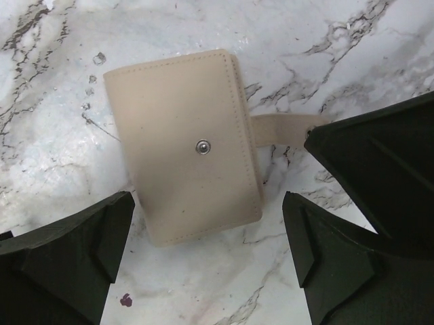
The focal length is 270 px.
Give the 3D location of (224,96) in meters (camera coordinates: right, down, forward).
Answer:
(0.003, -0.041, 0.154)

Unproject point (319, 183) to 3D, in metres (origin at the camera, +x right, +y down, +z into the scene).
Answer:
(0.075, 0.013, 0.199)

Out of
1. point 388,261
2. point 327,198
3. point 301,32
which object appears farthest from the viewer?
point 327,198

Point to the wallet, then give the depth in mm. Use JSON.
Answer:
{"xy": [187, 145], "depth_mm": 153}

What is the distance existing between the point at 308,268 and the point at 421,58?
0.197m

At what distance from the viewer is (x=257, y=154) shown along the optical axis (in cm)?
17.8

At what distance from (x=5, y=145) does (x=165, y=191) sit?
0.310 feet

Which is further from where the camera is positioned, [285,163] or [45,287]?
[285,163]

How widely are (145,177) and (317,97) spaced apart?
0.130 metres

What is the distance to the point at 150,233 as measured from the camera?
160 mm

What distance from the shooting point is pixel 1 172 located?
0.495 feet

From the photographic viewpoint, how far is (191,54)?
0.500 ft

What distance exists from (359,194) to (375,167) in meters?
0.013

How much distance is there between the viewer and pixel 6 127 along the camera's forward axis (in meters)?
0.148

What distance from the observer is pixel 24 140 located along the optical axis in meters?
0.151

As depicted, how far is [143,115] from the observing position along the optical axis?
0.486ft

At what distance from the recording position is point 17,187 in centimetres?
15.4

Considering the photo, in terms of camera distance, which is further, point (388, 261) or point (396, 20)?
point (396, 20)
